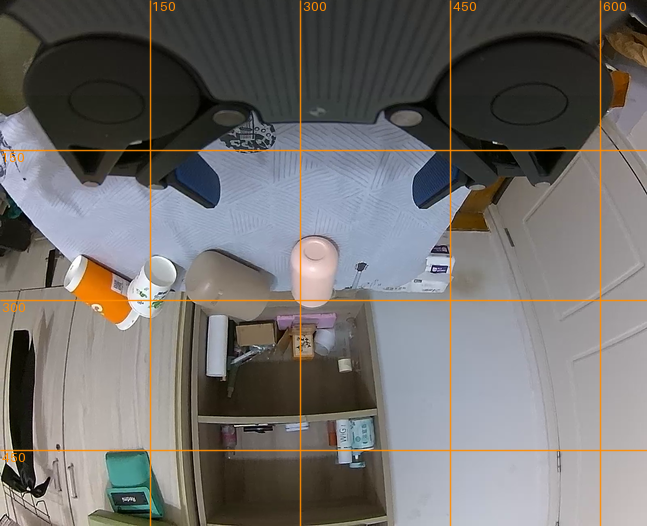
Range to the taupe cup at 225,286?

I'd estimate 0.375 m.

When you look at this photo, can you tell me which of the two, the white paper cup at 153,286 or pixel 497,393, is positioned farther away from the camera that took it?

Pixel 497,393.

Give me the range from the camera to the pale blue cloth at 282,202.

Roughly 0.326 m from the viewpoint.

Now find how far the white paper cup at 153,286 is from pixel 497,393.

About 1.301 m apart.

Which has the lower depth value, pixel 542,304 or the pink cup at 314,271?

The pink cup at 314,271 is in front.

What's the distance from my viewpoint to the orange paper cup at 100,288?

The depth is 0.382 m.

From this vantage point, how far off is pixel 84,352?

Approximately 0.631 m.

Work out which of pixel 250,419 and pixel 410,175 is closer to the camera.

Pixel 410,175 is closer to the camera.

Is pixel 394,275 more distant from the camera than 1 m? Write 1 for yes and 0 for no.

0

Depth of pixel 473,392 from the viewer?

About 1.065 m.

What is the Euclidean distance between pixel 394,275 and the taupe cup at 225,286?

Looks like 0.281 m.

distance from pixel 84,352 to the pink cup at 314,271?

I'd say 0.737 m.

